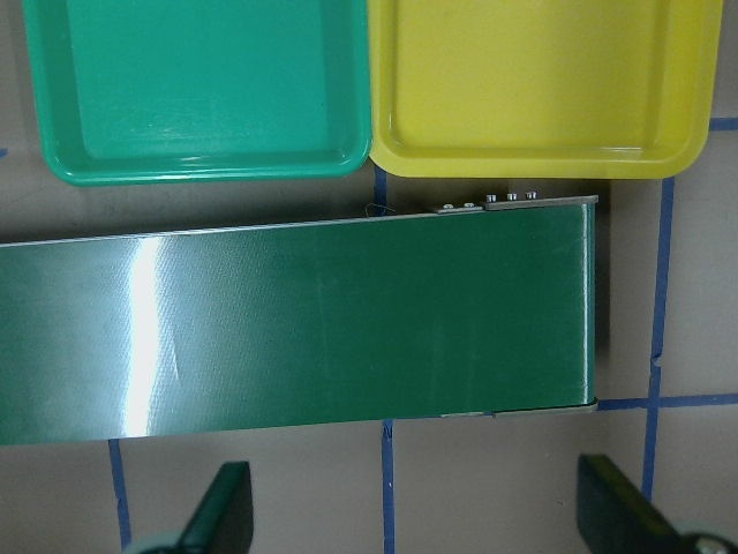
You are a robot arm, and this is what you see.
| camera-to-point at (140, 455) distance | 48.2 cm |
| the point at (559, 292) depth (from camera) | 38.7 cm |
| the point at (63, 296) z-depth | 38.4 cm |
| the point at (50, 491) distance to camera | 48.7 cm |
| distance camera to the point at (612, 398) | 47.8 cm |
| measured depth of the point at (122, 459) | 48.2 cm |
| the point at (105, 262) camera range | 38.0 cm |
